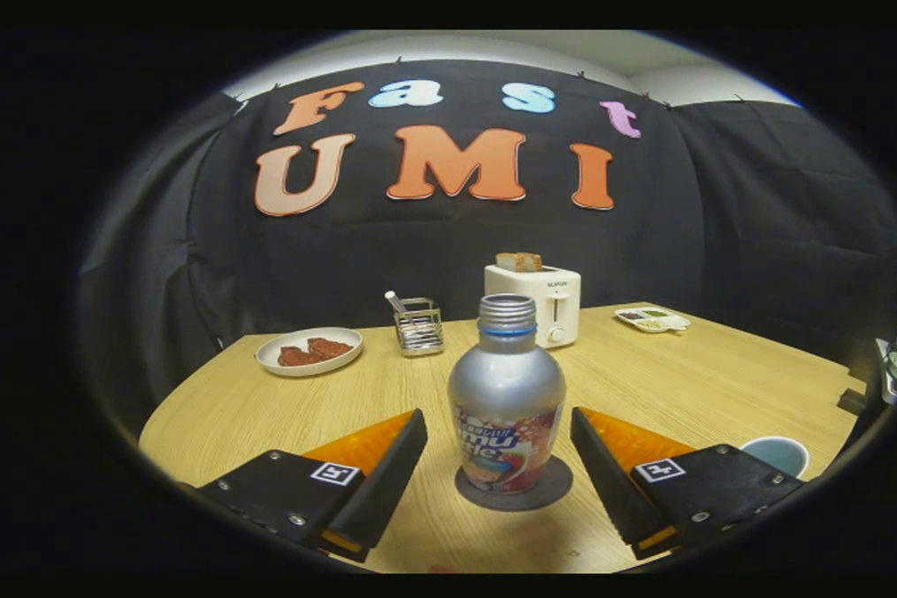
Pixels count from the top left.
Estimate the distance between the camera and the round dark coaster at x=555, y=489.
Approx. 6.9 inches
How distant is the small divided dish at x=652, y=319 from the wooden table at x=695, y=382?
Approx. 11.1 inches
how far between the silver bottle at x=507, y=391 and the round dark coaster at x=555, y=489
Approx. 4.7 inches
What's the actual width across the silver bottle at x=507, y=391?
Approx. 2.5 inches
